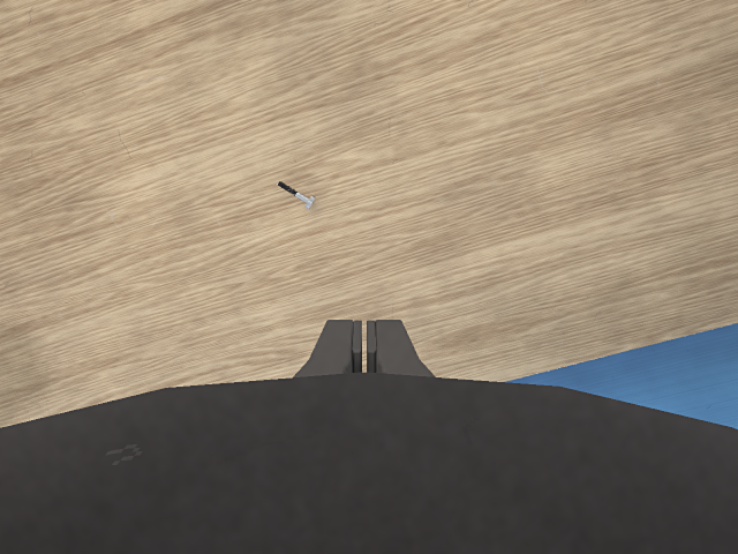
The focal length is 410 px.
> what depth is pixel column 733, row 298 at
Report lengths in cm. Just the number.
38.8
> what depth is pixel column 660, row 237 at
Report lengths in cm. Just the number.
36.8
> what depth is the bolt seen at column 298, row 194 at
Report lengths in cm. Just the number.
34.7
